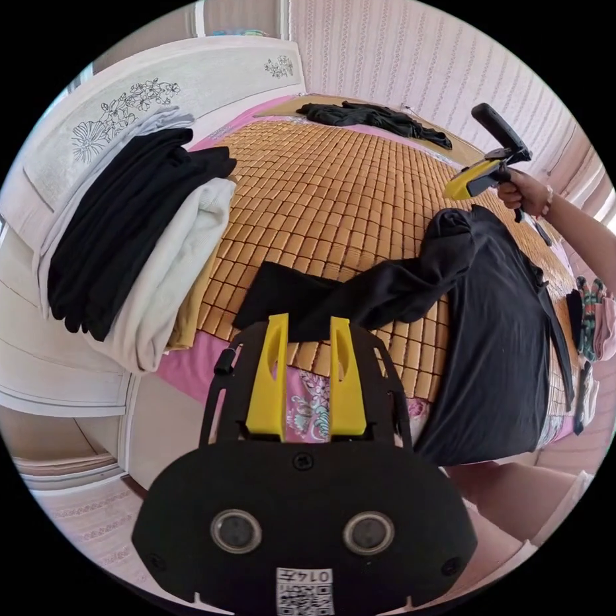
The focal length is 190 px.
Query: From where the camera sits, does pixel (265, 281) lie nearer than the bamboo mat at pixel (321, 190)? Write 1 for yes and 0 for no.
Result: 1
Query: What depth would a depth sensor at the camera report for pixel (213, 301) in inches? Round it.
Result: 11
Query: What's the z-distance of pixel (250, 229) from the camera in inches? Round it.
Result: 13
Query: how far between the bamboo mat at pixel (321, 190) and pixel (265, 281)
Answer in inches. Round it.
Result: 10
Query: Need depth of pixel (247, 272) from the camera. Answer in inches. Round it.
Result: 11
